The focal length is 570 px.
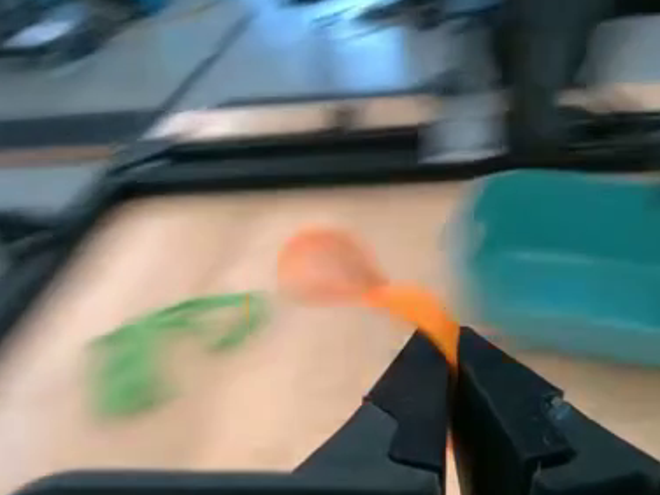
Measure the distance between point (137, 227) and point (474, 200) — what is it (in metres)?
0.287

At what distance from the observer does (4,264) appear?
0.453m

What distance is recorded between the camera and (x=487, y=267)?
36.0 cm

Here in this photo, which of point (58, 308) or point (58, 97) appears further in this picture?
point (58, 97)

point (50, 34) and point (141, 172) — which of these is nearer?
point (141, 172)

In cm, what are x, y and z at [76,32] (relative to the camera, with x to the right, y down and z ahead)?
(-164.7, -140.7, 395.3)

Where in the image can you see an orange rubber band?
(362, 279)

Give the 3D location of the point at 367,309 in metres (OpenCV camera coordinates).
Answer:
(0.025, 0.040, 0.363)

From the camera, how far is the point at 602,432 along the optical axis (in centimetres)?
6.2

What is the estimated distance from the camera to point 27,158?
2.729 m

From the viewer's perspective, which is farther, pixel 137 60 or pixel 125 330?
pixel 137 60

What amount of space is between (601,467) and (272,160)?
478 mm

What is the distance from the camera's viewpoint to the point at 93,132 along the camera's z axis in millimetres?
2852

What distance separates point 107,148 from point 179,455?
102.14 inches

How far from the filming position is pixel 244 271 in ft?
1.367

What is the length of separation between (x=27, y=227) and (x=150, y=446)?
23.4 centimetres

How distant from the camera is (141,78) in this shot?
3.396 meters

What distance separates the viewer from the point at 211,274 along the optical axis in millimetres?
419
